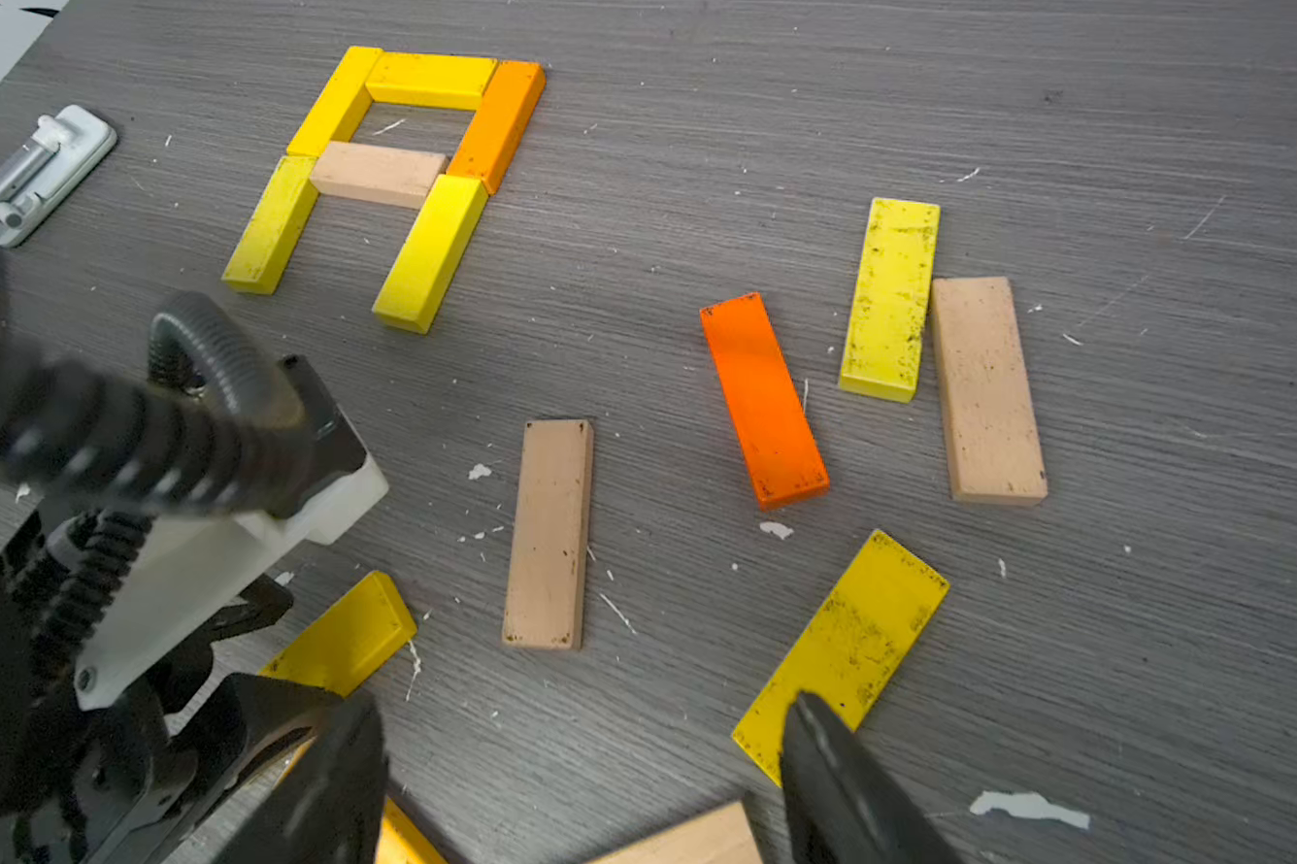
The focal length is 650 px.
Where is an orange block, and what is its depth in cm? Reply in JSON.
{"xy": [786, 469], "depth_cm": 25.8}
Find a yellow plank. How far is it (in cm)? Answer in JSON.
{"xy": [417, 282], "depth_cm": 34.8}
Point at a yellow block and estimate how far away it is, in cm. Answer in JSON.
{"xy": [857, 639], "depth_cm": 22.9}
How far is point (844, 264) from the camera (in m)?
0.305
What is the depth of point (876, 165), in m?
0.324
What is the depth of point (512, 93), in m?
0.390
